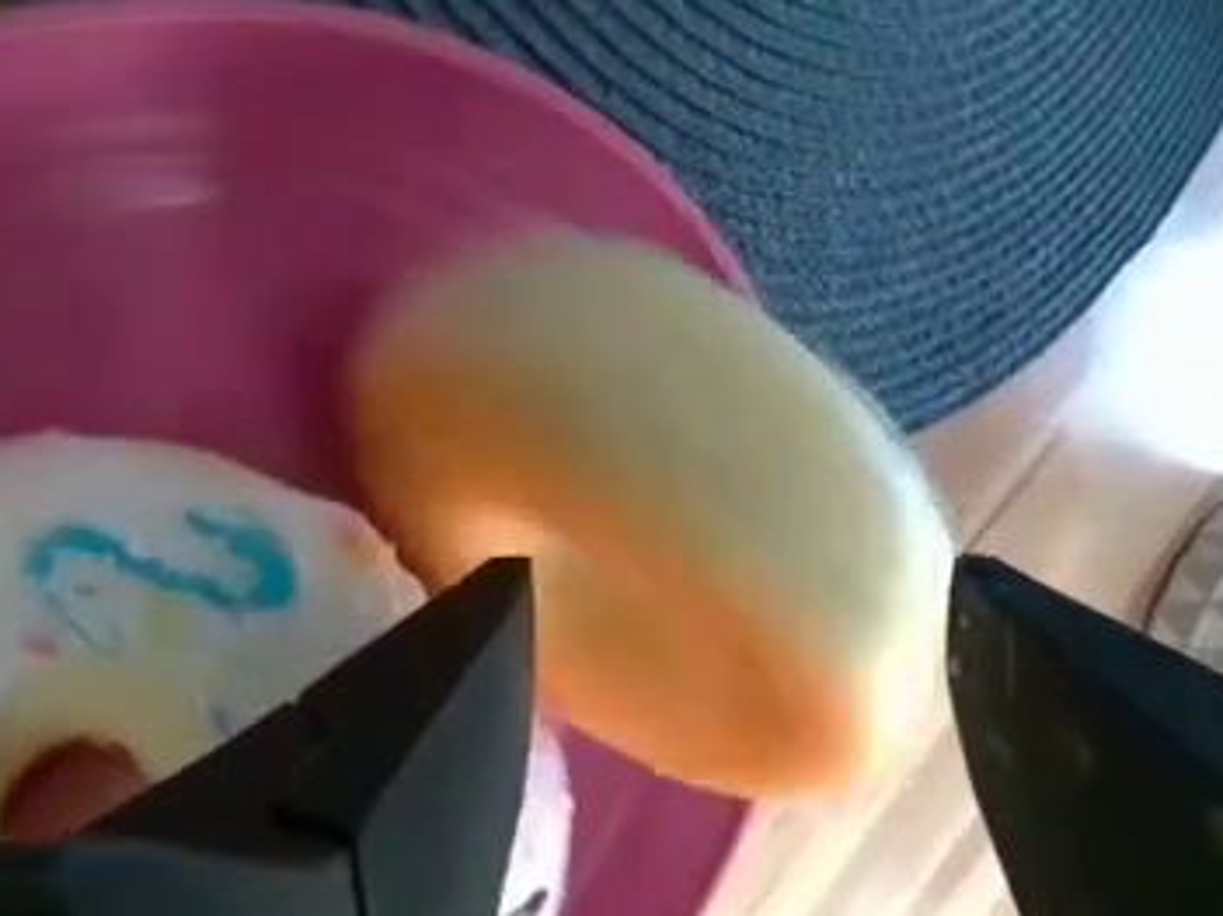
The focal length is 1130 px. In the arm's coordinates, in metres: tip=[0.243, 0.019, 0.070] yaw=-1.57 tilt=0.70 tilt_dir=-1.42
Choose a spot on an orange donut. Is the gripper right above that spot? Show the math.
Orange donut: at (608, 433)
Going straight down, the gripper lands at: (662, 557)
Error right in the picture ≈ 0.000 m
Error up in the picture ≈ 0.011 m
Picture right, in the arm's axes = (cos(yaw), sin(yaw)) = (cos(-1.57), sin(-1.57)) = (0.001, -1.000)
Picture up, in the arm's axes = (-sin(yaw), cos(yaw)) = (1.000, 0.001)
Move = error right × picture right + error up × picture up = 0.000 × (0.001, -1.000) + 0.011 × (1.000, 0.001) = (0.011, 0.000) m
New position = tip + move = (0.243, 0.019) + (0.011, 0.000) = (0.254, 0.019) m
Length of the move = √(0.011² + 0.000²) = 0.011 m
Lined up (within 0.02 m)? 0.011 < 0.02, so yes
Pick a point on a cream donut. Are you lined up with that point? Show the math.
Cream donut: at (74, 590)
Going straight down, the gripper lands at: (662, 557)
Error right in the picture ≈ -0.052 m
Error up in the picture ≈ 0.003 m
Picture right, in the arm's axes = (cos(yaw), sin(yaw)) = (cos(-1.57), sin(-1.57)) = (0.001, -1.000)
Picture up, in the arm's axes = (-sin(yaw), cos(yaw)) = (1.000, 0.001)
Move = error right × picture right + error up × picture up = -0.052 × (0.001, -1.000) + 0.003 × (1.000, 0.001) = (0.003, 0.052) m
New position = tip + move = (0.243, 0.019) + (0.003, 0.052) = (0.246, 0.071) m
Length of the move = √(0.003² + 0.052²) = 0.052 m
Lined up (within 0.02 m)? 0.052 ≥ 0.02, so no
